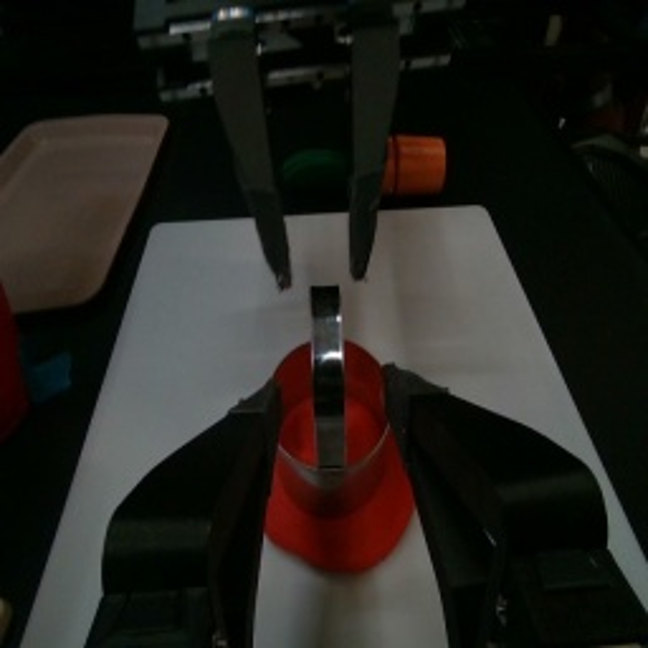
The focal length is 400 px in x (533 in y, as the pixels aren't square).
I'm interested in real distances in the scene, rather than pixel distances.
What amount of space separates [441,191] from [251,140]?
0.21 metres

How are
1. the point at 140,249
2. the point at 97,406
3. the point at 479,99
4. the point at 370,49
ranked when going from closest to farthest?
the point at 370,49, the point at 97,406, the point at 140,249, the point at 479,99

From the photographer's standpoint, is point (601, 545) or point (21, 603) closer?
point (601, 545)

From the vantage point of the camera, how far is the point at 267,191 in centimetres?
17.4

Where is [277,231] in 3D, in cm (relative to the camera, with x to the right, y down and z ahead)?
(-2.1, -3.2, 18.1)

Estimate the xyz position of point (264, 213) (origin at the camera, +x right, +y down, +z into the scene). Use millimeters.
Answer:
(-27, -37, 177)

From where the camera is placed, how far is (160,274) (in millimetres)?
282

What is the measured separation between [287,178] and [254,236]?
4.7 cm

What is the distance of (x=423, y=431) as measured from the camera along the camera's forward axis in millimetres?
108

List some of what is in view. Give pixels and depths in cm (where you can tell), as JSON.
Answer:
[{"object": "cutter", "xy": [330, 418]}, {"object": "dough", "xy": [340, 548], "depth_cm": 17.3}]

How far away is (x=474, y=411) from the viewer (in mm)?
103

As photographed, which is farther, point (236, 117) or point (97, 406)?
point (97, 406)

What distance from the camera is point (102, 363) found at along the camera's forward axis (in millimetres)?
241

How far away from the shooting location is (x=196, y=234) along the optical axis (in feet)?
1.00

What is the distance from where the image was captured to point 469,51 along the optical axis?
478 millimetres

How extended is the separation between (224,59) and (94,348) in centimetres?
16.5

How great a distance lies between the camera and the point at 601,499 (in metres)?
0.07

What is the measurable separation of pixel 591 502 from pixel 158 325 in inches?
9.55
